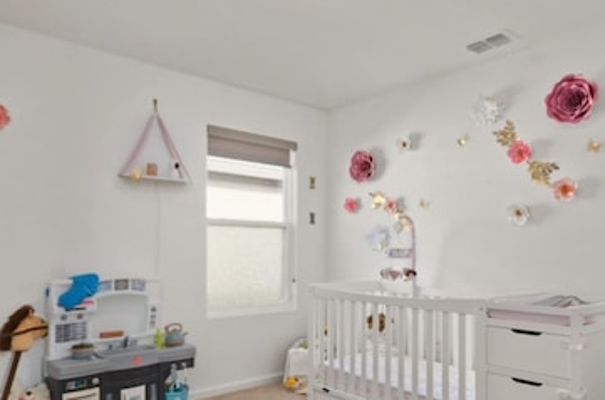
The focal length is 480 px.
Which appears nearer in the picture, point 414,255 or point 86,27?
point 86,27

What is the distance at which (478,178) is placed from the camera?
3.10 metres

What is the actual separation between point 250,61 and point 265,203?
1.17m

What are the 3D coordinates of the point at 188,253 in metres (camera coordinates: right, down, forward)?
(-0.80, 0.39, 3.38)

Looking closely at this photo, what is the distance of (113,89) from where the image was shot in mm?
3156

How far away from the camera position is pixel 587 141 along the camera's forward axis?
8.53ft

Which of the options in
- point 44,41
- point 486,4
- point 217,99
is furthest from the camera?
point 217,99

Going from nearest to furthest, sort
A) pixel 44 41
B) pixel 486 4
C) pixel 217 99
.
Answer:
1. pixel 486 4
2. pixel 44 41
3. pixel 217 99

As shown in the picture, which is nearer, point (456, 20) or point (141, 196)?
point (456, 20)

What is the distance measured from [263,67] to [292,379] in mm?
2272

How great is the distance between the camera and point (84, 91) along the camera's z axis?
10.0ft

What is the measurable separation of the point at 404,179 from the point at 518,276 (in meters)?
1.12

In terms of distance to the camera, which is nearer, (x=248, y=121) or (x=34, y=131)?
(x=34, y=131)

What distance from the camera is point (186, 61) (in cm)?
326

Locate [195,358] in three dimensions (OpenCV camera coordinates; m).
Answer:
(-0.74, 1.11, 3.23)

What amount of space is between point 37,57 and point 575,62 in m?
3.08

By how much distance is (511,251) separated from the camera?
113 inches

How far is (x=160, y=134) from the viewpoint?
3267 millimetres

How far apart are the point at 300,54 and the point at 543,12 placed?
1.40 meters

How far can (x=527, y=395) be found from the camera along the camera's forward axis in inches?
78.2

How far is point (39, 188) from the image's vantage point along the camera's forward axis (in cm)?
284

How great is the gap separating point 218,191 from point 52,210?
1161 mm

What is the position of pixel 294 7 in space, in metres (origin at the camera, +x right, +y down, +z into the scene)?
(-0.04, -0.98, 2.54)
